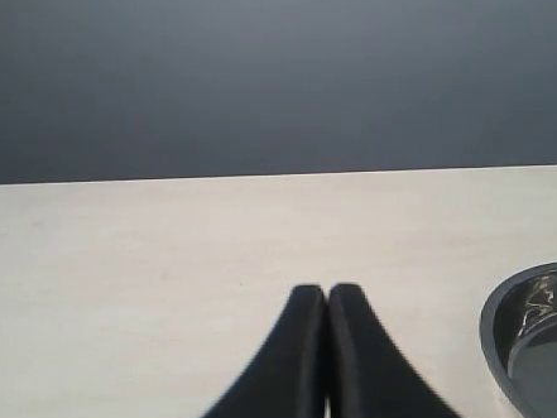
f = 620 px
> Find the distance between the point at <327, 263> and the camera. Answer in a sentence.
It's roughly 55.8 cm from the lens.
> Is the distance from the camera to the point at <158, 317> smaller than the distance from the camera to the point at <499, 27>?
Yes
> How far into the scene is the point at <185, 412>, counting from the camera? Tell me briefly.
40.2 cm from the camera.
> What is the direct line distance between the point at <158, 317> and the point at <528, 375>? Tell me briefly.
~27.1 cm
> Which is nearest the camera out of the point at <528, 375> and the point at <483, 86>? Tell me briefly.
The point at <528, 375>.
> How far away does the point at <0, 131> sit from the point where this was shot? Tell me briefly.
Estimated at 102.7 cm.
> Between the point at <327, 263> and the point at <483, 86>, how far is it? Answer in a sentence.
I get 60.0 cm.
